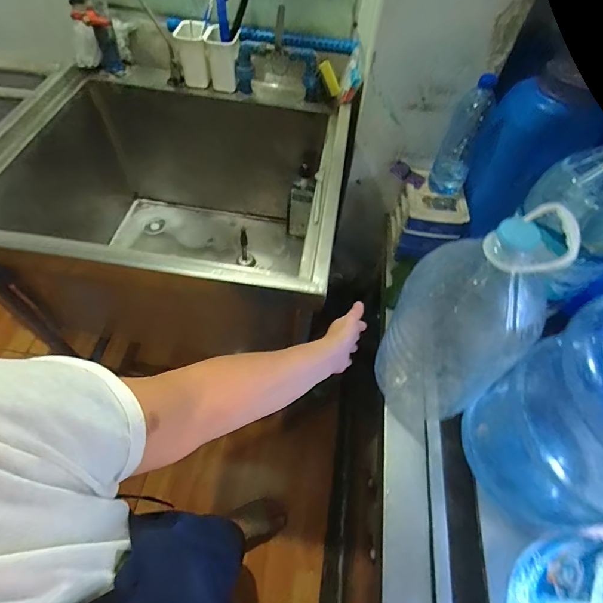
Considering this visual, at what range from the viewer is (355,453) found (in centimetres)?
126.0

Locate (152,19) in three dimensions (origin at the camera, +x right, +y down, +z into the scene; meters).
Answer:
(-0.402, -0.761, 1.014)

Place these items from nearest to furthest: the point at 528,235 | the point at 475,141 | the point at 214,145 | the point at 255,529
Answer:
the point at 528,235
the point at 475,141
the point at 255,529
the point at 214,145

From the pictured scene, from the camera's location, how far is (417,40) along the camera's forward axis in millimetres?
713

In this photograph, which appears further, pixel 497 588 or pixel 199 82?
pixel 199 82

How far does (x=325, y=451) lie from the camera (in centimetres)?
129.5

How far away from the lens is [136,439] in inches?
10.36

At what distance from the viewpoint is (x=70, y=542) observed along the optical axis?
0.19m

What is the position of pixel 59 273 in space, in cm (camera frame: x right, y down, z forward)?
(-39.8, -4.5, 61.4)

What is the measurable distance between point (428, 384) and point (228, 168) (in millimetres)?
994

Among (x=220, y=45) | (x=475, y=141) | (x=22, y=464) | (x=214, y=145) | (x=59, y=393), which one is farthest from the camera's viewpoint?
(x=214, y=145)

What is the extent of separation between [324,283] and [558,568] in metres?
0.51

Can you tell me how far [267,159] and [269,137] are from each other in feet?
0.26

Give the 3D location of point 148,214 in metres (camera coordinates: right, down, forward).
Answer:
(-0.489, -0.277, 1.193)

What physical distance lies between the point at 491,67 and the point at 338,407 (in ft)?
3.35

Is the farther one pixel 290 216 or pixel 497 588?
pixel 290 216

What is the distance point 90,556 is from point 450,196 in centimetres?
91.3

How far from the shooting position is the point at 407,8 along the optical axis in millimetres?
672

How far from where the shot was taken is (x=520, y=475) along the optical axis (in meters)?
0.65

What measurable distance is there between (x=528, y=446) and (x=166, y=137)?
119.8 cm

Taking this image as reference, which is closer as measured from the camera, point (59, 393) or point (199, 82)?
point (59, 393)

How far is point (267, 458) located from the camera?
4.262 feet

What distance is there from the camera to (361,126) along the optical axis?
0.86 metres
